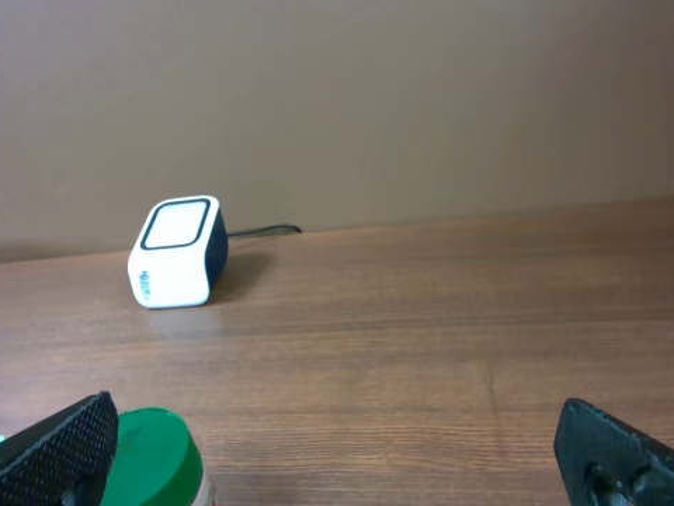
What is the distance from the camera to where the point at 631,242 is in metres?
0.499

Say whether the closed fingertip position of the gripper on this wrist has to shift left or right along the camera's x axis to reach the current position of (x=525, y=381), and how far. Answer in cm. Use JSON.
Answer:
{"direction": "right", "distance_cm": 14.2}

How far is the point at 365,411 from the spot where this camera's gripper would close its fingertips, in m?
0.256

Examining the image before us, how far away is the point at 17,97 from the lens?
1.934 feet

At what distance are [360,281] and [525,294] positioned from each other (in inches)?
6.70

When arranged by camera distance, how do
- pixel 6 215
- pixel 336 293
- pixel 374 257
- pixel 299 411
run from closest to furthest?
pixel 299 411 → pixel 336 293 → pixel 374 257 → pixel 6 215

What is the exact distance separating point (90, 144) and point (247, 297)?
1.062 ft

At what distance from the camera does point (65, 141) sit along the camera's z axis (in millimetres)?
614

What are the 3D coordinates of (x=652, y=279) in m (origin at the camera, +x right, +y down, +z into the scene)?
(0.302, 0.025, 0.432)

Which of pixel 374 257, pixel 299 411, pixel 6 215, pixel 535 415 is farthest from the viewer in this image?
pixel 6 215

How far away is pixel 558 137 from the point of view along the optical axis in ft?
1.839

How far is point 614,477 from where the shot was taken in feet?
0.249

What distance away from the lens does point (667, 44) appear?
19.81 inches

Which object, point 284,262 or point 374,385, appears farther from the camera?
point 284,262

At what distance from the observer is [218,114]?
1.909ft

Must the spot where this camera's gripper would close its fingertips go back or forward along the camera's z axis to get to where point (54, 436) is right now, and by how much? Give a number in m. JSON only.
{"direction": "back", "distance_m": 0.021}

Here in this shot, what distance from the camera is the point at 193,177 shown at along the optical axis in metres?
0.625

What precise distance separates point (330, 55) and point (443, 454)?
0.444 meters

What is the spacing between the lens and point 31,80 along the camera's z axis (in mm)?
578

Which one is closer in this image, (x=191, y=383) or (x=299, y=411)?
(x=299, y=411)

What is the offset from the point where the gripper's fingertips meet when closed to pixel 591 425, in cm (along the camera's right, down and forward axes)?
(4.7, -0.3, -1.2)

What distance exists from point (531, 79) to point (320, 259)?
32.9 centimetres

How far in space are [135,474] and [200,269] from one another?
0.989 ft

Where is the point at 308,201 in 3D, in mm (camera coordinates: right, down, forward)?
(-40, -71, 628)

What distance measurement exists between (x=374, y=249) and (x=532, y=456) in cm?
32.5

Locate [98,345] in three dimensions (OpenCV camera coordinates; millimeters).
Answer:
(-245, 94, 466)

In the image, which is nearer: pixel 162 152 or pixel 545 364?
pixel 545 364
